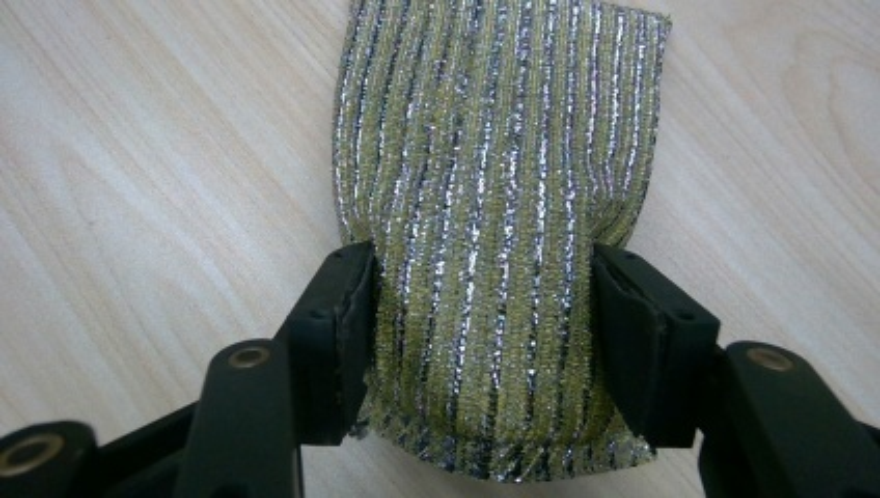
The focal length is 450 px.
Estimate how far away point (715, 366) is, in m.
0.07
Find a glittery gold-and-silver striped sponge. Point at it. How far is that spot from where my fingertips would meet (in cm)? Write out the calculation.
Where the fingertips would meet: at (474, 275), depth ~ 11.2 cm
Glittery gold-and-silver striped sponge: at (499, 94), depth ~ 9.8 cm
Ahead = object depth - fingertip depth = 9.8 - 11.2 = -1.4 cm
Right of the fingertips ~ 0.4 cm
Down from the fingertips ~ -4.0 cm
Straight-line distance = sqrt(ahead**2 + right**2 + down**2) = sqrt((-1.4)**2 + 0.4**2 + (-4.0)**2) = 4.3 cm
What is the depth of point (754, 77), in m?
0.14
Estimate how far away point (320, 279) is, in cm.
8.3
